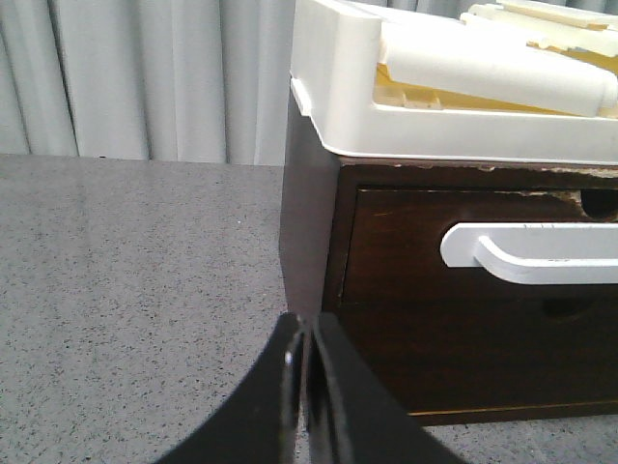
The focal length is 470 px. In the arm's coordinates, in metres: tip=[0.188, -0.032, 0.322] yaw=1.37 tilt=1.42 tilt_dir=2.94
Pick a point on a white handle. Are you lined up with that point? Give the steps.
White handle: pixel (533, 253)
Spot straight below the gripper: below the image
Error right in the image: about 0.142 m
Error up in the image: about 0.155 m
Image right, in the arm's axes = (cos(yaw), sin(yaw)) = (cos(1.37), sin(1.37)) = (0.199, 0.980)
Image up, in the arm's axes = (-sin(yaw), cos(yaw)) = (-0.980, 0.199)
Move = error right * image right + error up * image up = 0.142 * (0.199, 0.980) + 0.155 * (-0.980, 0.199) = (-0.124, 0.170) m
Target = tip + move = (0.188, -0.032) + (-0.124, 0.170) = (0.064, 0.138) m
Length of the move = sqrt((-0.124)^2 + 0.170^2) = 0.210 m
Lined up (within 0.02 m)? 0.210 >= 0.02, so no
